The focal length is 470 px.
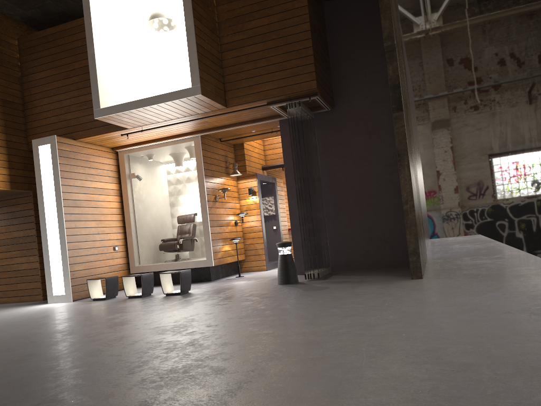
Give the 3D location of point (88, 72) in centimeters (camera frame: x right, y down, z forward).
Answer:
(-348, -249, 912)

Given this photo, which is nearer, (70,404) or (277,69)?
(70,404)

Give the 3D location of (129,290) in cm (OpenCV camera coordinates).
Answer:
(-247, 154, 815)

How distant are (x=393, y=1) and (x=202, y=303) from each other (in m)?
5.49

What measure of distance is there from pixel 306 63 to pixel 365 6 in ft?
6.90

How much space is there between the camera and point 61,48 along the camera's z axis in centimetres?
935

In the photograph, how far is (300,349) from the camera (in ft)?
10.7

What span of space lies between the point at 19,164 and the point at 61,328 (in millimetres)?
5105

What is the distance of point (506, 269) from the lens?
650 cm

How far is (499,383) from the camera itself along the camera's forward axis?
2200 millimetres

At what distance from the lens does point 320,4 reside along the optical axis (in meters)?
8.77

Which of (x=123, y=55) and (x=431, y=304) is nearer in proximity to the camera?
(x=431, y=304)

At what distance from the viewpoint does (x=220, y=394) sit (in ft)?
8.13

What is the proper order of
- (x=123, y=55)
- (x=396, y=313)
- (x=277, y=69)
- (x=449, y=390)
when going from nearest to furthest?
(x=449, y=390)
(x=396, y=313)
(x=277, y=69)
(x=123, y=55)

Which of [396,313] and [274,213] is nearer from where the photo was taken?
[396,313]

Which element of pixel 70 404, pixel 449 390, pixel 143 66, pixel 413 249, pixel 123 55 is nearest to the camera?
pixel 449 390

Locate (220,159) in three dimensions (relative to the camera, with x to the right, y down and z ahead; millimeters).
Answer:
(-1111, -960, 10531)

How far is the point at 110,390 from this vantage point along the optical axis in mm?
2762

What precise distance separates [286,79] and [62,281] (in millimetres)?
5417

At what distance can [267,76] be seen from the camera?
789cm

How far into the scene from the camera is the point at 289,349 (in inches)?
129

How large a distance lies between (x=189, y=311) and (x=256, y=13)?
5072 millimetres

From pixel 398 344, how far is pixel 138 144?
8.10 m
